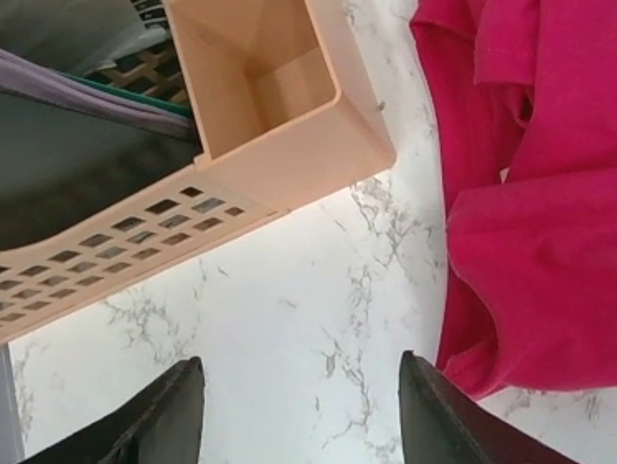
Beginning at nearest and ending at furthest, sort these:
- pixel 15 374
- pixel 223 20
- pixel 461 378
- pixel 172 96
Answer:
pixel 461 378 < pixel 223 20 < pixel 172 96 < pixel 15 374

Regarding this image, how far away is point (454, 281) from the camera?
1.010 ft

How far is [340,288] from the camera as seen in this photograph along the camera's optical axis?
0.34m

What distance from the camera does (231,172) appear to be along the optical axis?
0.959ft

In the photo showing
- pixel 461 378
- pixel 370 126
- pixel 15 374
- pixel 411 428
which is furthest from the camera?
pixel 15 374

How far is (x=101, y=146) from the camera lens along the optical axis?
10.29 inches

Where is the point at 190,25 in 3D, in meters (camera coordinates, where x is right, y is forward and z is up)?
(-0.055, 0.312, 0.096)

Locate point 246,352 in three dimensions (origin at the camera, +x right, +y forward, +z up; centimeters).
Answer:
(-3.4, 35.3, -6.7)

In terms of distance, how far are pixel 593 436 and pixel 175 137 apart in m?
0.23

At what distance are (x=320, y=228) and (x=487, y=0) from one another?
136 mm

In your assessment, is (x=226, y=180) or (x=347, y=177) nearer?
(x=226, y=180)

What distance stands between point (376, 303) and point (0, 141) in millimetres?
188

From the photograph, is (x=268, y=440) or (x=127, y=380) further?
(x=127, y=380)

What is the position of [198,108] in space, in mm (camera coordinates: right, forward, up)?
(-48, 286, 53)

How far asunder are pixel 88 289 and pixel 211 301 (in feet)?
0.25

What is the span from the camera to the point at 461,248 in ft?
0.96

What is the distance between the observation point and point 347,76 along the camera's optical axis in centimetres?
28.8

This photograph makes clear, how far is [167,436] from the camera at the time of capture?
0.11 m

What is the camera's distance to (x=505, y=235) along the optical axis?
11.33 inches

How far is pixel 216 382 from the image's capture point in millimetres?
356

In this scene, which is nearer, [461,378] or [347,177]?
[461,378]

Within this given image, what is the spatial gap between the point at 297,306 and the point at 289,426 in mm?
64

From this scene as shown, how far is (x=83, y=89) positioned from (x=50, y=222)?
100mm
